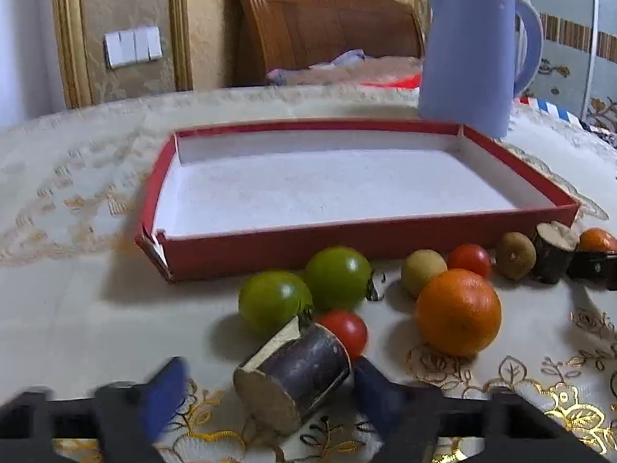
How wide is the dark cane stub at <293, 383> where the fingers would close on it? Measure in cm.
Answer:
It's about 3.1 centimeters across.
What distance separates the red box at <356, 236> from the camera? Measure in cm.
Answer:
21.6 centimeters or so.
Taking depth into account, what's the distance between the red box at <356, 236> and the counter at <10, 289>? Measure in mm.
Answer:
Around 221 millimeters.
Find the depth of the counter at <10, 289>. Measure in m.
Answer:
0.217 meters from the camera.
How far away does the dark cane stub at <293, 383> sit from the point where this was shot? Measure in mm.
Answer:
Roughly 132 millimeters.
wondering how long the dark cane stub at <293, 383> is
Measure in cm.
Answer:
I'd put the dark cane stub at <293, 383> at 4.5 centimeters.
